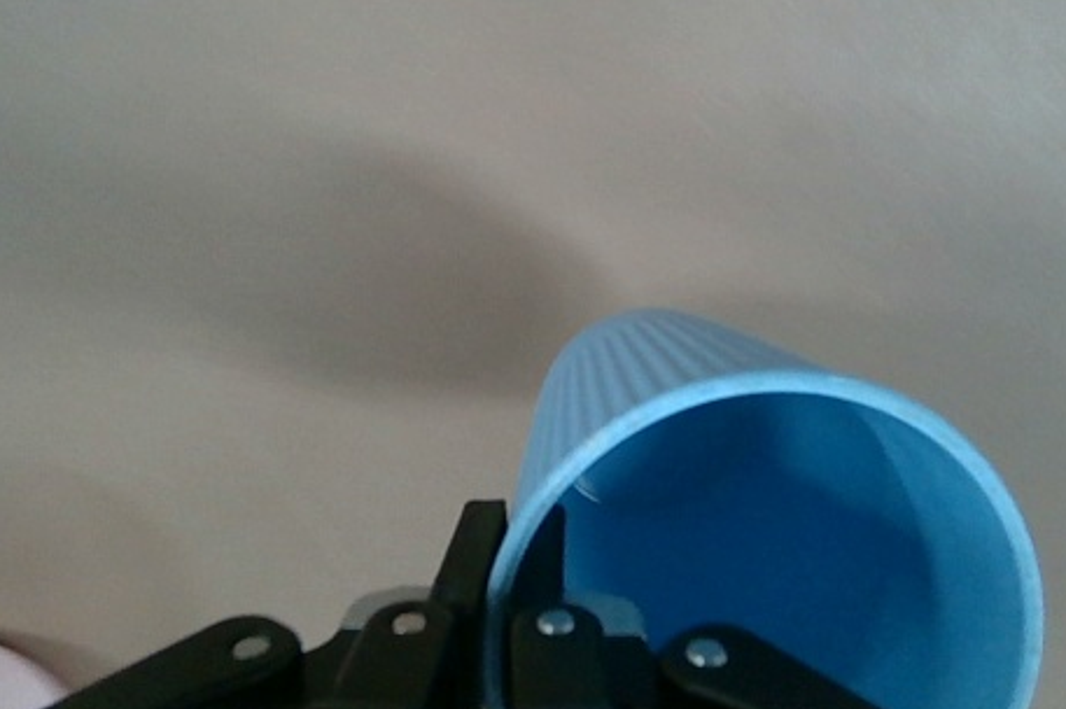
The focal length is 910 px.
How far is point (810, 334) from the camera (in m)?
0.292
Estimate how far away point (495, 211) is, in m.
0.274
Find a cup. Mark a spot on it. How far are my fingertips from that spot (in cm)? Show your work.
Where the fingertips would meet: pixel (508, 592), depth ≈ 16.4 cm
Cup: pixel (747, 486), depth ≈ 23.9 cm
Ahead = object depth - fingertip depth = 23.9 - 16.4 = 7.5 cm
Right of the fingertips ≈ 5.9 cm
Down from the fingertips ≈ 0.0 cm
Straight-line distance = √(ahead² + right² + down²) = √(7.5² + 5.9² + 0.0²) = 9.5 cm
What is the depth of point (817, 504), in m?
0.211
